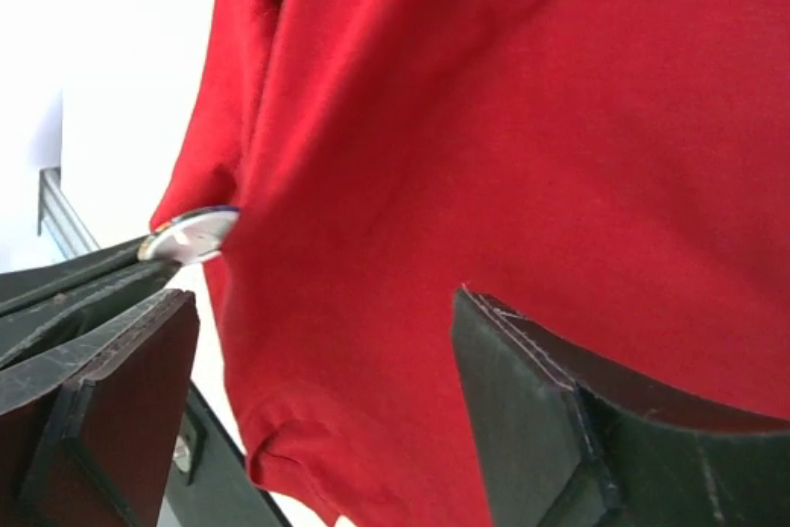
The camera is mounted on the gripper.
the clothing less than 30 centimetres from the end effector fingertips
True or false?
True
